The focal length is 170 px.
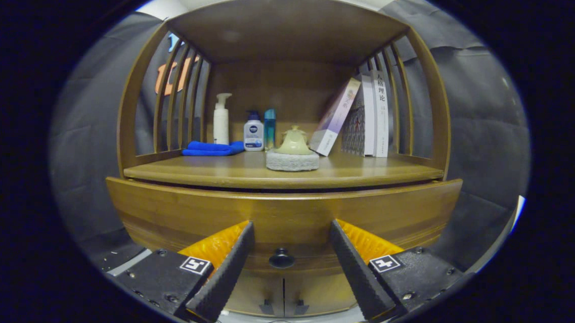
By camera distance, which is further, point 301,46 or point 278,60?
point 278,60

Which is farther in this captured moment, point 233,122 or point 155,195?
point 233,122

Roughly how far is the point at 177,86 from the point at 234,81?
228 millimetres

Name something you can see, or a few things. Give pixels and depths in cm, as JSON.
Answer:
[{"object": "small dark round knob", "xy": [281, 258], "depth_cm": 13.6}, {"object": "brown cabinet", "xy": [285, 213], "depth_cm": 14.7}, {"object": "counter", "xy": [366, 170], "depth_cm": 21.8}, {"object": "slim teal bottle", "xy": [269, 128], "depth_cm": 48.3}, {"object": "white pump bottle", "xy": [221, 119], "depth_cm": 43.0}, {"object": "folded blue cloth", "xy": [212, 148], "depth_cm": 37.5}]

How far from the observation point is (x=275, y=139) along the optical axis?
51.6cm

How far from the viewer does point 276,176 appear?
185mm

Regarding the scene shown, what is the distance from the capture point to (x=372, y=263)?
66mm

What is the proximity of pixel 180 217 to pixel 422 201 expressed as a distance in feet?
0.964

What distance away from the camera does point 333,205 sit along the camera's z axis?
14.7cm

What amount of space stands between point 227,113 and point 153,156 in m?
0.257

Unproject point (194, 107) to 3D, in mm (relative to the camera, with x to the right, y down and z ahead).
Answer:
(-274, -183, 408)

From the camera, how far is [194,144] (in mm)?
377

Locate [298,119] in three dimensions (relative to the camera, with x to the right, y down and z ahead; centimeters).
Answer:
(3.5, -15.7, 51.8)

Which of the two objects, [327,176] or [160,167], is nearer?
[327,176]

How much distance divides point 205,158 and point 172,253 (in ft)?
0.935

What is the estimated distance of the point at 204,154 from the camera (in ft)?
1.192

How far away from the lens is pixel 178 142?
36.2 cm

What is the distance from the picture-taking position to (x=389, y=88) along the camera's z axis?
34.0cm
